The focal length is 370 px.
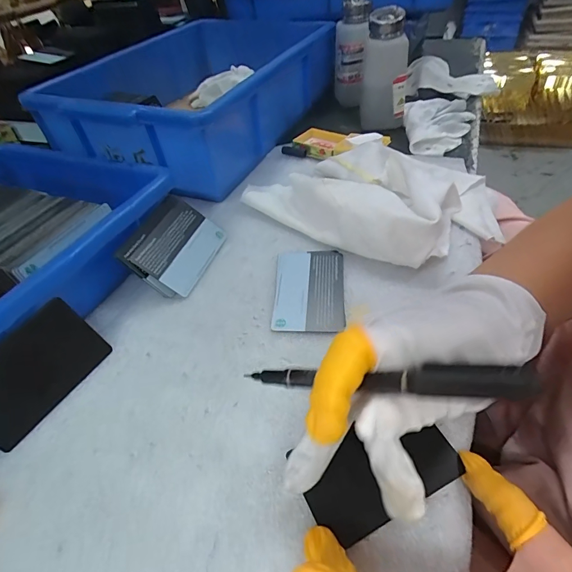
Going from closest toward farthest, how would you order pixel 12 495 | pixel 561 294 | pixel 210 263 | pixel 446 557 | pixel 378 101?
1. pixel 446 557
2. pixel 12 495
3. pixel 561 294
4. pixel 210 263
5. pixel 378 101

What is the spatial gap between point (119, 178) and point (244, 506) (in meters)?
0.31

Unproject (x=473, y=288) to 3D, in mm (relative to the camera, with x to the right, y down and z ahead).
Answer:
(112, 2, 219)

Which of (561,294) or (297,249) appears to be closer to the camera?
(561,294)

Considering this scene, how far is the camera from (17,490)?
21.0cm

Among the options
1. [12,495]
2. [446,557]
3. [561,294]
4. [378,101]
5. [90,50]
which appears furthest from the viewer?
[90,50]

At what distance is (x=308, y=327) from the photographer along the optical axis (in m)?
0.27

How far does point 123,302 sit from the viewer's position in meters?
0.31

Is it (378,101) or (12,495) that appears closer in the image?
(12,495)

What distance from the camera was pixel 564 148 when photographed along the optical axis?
166.3 cm

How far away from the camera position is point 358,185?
1.091 feet

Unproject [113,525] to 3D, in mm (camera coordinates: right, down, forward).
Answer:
(-90, 125, 192)

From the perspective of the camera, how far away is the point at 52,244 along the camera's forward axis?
269mm

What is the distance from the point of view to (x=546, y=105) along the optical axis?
1.86 meters

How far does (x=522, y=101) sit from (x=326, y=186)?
7.157ft

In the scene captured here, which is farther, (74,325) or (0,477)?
(74,325)

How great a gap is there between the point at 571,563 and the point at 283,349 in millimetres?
177

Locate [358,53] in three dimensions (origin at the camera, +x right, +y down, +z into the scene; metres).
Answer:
(0.097, -0.311, 0.491)

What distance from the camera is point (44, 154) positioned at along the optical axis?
377mm

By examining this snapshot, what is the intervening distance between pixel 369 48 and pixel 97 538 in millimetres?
505

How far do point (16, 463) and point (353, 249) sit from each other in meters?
0.28

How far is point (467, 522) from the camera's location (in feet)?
0.61

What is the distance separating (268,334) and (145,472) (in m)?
0.12
